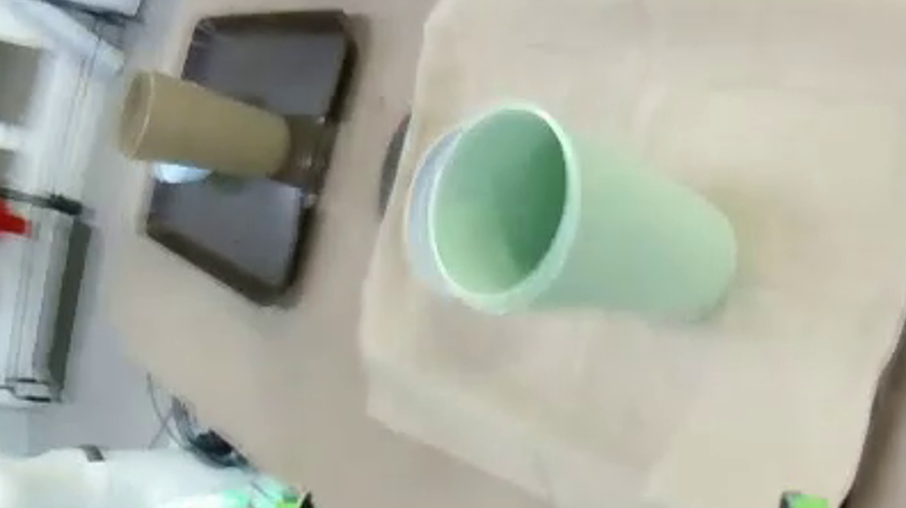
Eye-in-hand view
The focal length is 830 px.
Which is more close to camera, the green tumbler or the dark tray?
Answer:
green tumbler
For a two-finger grasp, how wide is the green tumbler (inches)?
Answer:
3.1
